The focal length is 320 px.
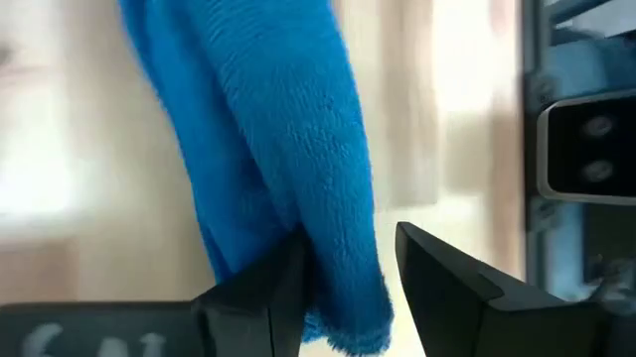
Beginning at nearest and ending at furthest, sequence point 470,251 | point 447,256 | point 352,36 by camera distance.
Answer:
point 447,256
point 352,36
point 470,251

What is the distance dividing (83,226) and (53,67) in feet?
0.14

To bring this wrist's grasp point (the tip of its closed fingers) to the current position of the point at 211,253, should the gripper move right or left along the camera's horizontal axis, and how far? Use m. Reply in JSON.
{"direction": "left", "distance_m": 0.044}

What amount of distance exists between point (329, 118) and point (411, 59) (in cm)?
6.2

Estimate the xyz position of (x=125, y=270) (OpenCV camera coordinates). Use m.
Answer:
(-0.057, 0.026, 0.094)

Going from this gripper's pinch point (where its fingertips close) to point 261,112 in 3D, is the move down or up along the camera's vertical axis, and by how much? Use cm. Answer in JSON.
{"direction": "up", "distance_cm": 3.8}

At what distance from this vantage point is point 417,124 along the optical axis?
13.2cm

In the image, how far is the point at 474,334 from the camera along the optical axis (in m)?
0.06

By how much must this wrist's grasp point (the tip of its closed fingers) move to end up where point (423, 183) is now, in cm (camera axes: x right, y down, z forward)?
(3.3, -1.8, 2.5)

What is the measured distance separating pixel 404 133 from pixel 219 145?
0.07m

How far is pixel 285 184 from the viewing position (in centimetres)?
9.3

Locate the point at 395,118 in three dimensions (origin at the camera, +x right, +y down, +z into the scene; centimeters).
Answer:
(3.0, -2.5, 12.8)

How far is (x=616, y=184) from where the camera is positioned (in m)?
0.13

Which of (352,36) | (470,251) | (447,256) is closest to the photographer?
(447,256)

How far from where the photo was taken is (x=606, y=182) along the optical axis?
12.9cm

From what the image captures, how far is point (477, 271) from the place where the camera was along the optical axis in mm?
69

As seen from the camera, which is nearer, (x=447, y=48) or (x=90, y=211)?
(x=90, y=211)

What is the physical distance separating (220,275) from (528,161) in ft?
0.50

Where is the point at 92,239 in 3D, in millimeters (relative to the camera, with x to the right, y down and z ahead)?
(-65, 16, 90)

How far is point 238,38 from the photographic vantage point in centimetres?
8.6

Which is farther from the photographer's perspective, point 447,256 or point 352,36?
point 352,36

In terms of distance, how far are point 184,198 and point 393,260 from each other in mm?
82

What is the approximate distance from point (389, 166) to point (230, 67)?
0.07 m

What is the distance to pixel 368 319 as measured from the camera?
91 millimetres

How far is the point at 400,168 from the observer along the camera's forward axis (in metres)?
0.13

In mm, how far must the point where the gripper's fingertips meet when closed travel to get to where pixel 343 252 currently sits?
19

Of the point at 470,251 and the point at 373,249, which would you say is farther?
the point at 470,251
